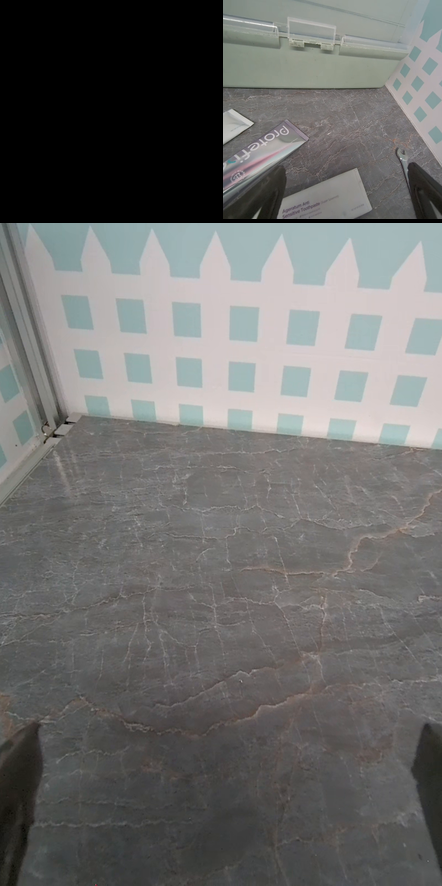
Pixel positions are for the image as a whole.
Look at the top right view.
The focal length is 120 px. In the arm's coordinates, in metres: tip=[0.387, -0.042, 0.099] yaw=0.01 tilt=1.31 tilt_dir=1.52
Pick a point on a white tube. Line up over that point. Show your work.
White tube: pixel (324, 196)
Spot straight below the gripper: (332, 202)
Gap right in the picture ≈ -0.011 m
Gap up in the picture ≈ 0.004 m
Picture right, in the arm's axes = (cos(yaw), sin(yaw)) = (cos(0.01), sin(0.01)) = (1.000, 0.010)
Picture up, in the arm's axes = (-sin(yaw), cos(yaw)) = (-0.010, 1.000)
Move = gap right * picture right + gap up * picture up = -0.011 * (1.000, 0.010) + 0.004 * (-0.010, 1.000) = (-0.011, 0.004) m
New position = tip + move = (0.387, -0.042) + (-0.011, 0.004) = (0.376, -0.038) m
Length of the move = sqrt((-0.011)^2 + 0.004^2) = 0.012 m
Already lined up (within 0.02 m)? 0.012 < 0.02, so yes
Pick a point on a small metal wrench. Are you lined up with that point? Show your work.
Small metal wrench: pixel (401, 153)
Spot straight below the gripper: (332, 202)
Gap right in the picture ≈ 0.126 m
Gap up in the picture ≈ 0.082 m
Picture right, in the arm's axes = (cos(yaw), sin(yaw)) = (cos(0.01), sin(0.01)) = (1.000, 0.010)
Picture up, in the arm's axes = (-sin(yaw), cos(yaw)) = (-0.010, 1.000)
Move = gap right * picture right + gap up * picture up = 0.126 * (1.000, 0.010) + 0.082 * (-0.010, 1.000) = (0.125, 0.083) m
New position = tip + move = (0.387, -0.042) + (0.125, 0.083) = (0.512, 0.041) m
Length of the move = sqrt(0.125^2 + 0.083^2) = 0.150 m
Lined up (within 0.02 m)? 0.150 >= 0.02, so no
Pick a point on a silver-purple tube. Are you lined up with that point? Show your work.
Silver-purple tube: pixel (263, 151)
Spot straight below the gripper: (332, 202)
Gap right in the picture ≈ -0.096 m
Gap up in the picture ≈ 0.045 m
Picture right, in the arm's axes = (cos(yaw), sin(yaw)) = (cos(0.01), sin(0.01)) = (1.000, 0.010)
Picture up, in the arm's axes = (-sin(yaw), cos(yaw)) = (-0.010, 1.000)
Move = gap right * picture right + gap up * picture up = -0.096 * (1.000, 0.010) + 0.045 * (-0.010, 1.000) = (-0.096, 0.044) m
New position = tip + move = (0.387, -0.042) + (-0.096, 0.044) = (0.291, 0.002) m
Length of the move = sqrt((-0.096)^2 + 0.044^2) = 0.106 m
Lined up (within 0.02 m)? 0.106 >= 0.02, so no
